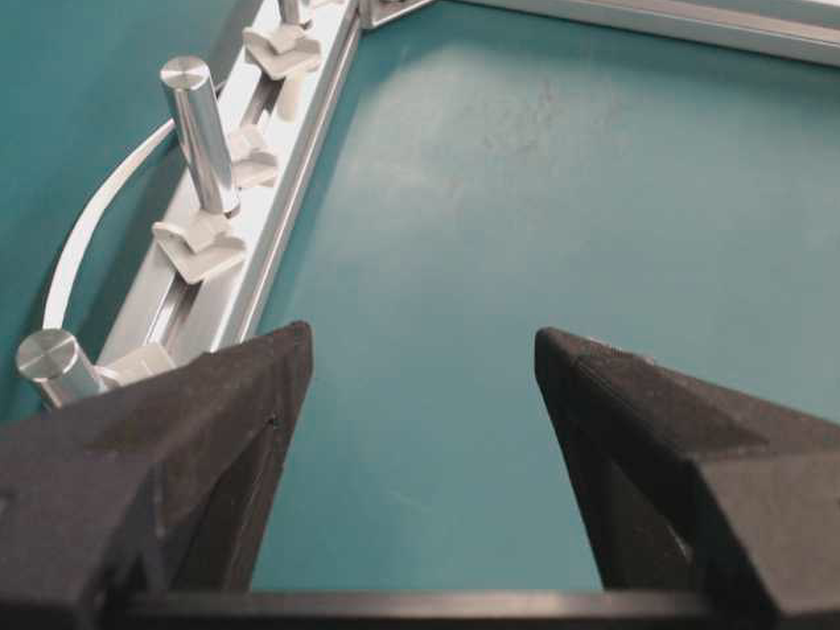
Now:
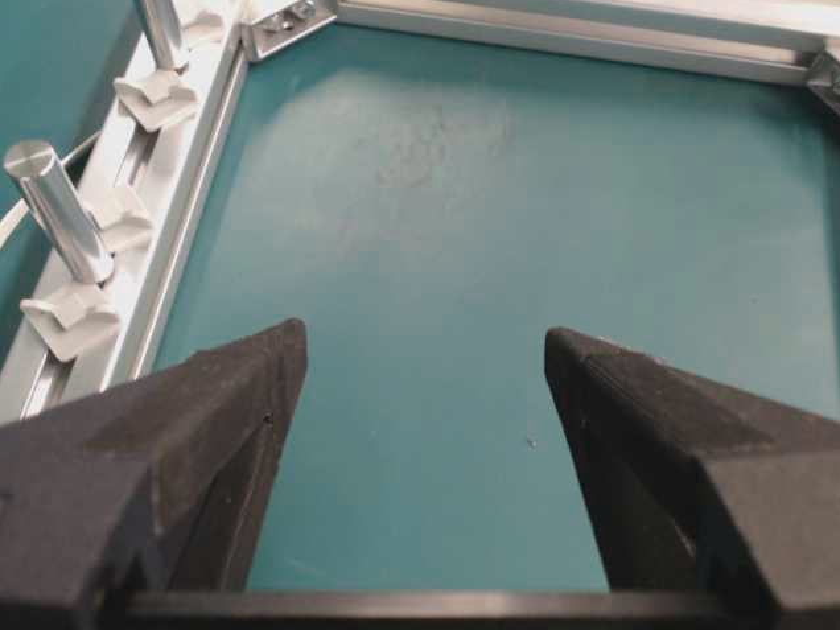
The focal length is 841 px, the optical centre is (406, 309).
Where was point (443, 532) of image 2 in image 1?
[548, 479]
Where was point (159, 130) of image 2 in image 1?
[283, 78]
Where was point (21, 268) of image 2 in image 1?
[140, 208]
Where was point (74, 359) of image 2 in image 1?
[201, 283]
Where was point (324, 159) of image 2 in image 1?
[432, 122]
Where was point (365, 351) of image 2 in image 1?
[471, 303]
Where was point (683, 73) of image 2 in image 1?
[785, 60]
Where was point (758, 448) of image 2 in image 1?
on the gripper
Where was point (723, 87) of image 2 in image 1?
[825, 75]
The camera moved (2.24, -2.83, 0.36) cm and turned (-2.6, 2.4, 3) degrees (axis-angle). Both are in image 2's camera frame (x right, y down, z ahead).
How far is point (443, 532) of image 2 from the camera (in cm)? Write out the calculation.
Match in image 1: (548, 479)
Lens distortion: small
Corrected for the turn = (548, 479) rotated by (2.6, -2.4, -3) degrees = (519, 432)
Disparity in y = 432 - 532 = -100 px
Pixels from centre = 432 - 309 = 123 px
Depth = (focal length * move down - pixels from centre * move ahead) / disparity = (841 * (-2.83) - 123 * 0.36) / (-100) = (-2380.03 - 44.28) / (-100) = -2424.31 / (-100) = 24.2 cm
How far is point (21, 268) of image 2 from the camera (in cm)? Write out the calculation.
Match in image 1: (140, 208)
Lens distortion: small
Corrected for the turn = (140, 208) rotated by (2.6, -2.4, -3) degrees = (93, 183)
Disparity in y = 183 - 268 = -85 px
Pixels from centre = 183 - 309 = -126 px
Depth = (focal length * move down - pixels from centre * move ahead) / disparity = (841 * (-2.83) - (-126) * 0.36) / (-85) = (-2380.03 - (-45.36)) / (-85) = -2334.67 / (-85) = 27.5 cm
